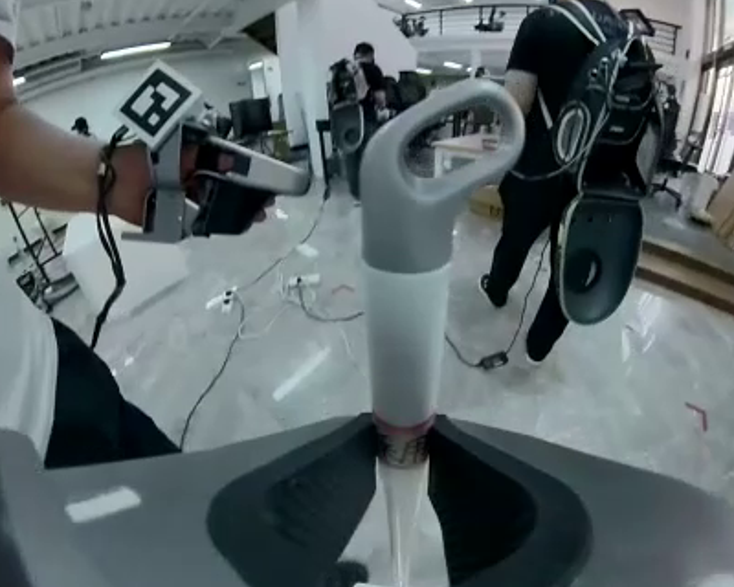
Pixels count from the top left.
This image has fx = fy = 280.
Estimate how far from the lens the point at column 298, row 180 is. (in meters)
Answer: Around 0.260 meters.
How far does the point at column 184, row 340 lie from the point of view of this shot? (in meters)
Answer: Around 1.505 meters.
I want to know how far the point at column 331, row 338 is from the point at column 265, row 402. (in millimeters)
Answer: Around 445 millimeters.
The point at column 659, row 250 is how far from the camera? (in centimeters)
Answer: Around 150.6 centimeters.
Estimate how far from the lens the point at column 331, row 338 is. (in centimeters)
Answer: Around 142.9 centimeters.
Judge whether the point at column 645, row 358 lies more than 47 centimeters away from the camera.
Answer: Yes.
